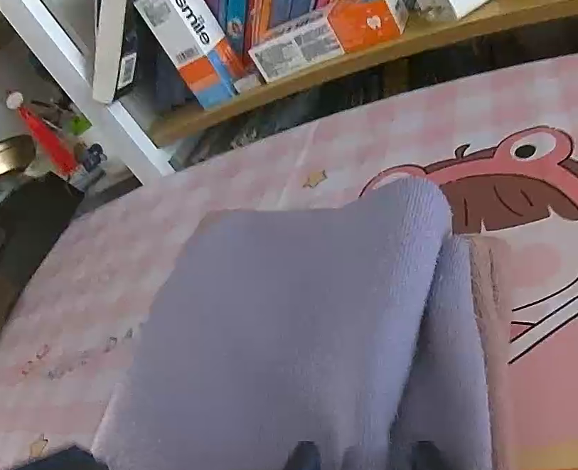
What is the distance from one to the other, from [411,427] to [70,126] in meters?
0.685

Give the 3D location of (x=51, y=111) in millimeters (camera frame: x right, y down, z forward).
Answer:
(-420, -230, 861)

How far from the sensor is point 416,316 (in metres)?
0.169

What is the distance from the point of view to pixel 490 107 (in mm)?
352

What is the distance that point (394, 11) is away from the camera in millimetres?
427

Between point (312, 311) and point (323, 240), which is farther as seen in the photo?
point (323, 240)

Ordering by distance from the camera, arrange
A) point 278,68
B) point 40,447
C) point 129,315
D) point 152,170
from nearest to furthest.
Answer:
point 40,447, point 129,315, point 278,68, point 152,170

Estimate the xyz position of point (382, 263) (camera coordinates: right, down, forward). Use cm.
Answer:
(3.2, 1.0, 18.1)

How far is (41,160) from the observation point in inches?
30.22

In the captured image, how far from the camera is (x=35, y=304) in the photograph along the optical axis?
1.837ft

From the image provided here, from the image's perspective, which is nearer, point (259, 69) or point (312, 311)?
point (312, 311)

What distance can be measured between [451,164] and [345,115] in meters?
0.156

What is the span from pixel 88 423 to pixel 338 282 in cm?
24.1

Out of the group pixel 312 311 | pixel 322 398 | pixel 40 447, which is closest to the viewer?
pixel 322 398

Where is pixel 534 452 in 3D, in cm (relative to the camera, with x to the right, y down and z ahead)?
(8.8, 7.6, 16.4)

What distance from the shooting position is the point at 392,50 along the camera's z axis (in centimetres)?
43.9

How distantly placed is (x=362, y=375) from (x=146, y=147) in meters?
0.497

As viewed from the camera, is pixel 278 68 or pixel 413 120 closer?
pixel 413 120

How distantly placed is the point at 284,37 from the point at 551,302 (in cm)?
35.7

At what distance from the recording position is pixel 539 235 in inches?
9.46

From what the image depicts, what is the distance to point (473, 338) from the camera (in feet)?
0.535

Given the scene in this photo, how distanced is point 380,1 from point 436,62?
0.194m

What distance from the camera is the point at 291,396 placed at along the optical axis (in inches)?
6.41
